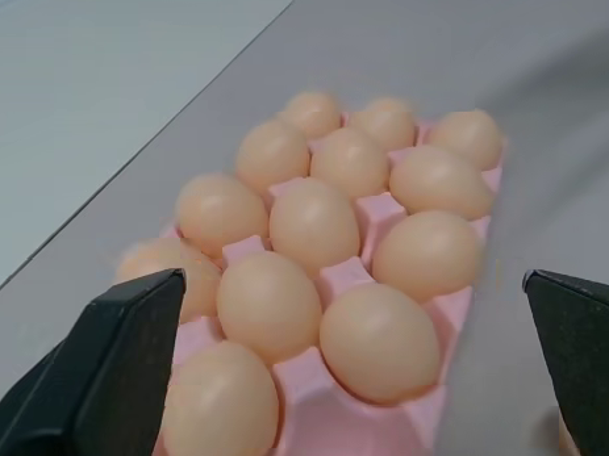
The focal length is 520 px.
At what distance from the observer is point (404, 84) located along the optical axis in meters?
0.391

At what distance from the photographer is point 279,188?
247 millimetres

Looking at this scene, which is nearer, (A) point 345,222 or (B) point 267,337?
(B) point 267,337

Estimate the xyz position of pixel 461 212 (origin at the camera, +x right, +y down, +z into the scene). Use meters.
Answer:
(0.067, -0.007, 0.224)

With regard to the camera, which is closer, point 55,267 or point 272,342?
point 272,342

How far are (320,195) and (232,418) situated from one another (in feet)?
0.334

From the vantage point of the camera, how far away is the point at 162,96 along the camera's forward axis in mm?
412

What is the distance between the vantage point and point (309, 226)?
0.210 meters

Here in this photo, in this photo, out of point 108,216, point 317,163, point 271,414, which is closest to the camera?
point 271,414

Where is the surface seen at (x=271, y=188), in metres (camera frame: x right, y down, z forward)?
(-0.016, -0.018, 0.248)

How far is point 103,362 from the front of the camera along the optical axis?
0.066 metres

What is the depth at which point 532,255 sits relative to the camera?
24.7cm

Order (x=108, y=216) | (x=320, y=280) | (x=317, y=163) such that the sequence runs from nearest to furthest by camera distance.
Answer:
(x=320, y=280)
(x=317, y=163)
(x=108, y=216)

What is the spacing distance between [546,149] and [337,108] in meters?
0.128

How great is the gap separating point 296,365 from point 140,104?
0.988 feet

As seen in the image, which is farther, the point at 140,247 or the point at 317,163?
the point at 317,163

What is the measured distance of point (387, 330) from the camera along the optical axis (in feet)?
0.545

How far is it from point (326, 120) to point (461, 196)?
0.096 meters

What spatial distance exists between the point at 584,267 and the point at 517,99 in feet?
0.532

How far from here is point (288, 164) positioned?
25.6cm

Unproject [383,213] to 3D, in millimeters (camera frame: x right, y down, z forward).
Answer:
(34, -6, 226)

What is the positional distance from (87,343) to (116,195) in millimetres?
262

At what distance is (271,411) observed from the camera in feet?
0.527
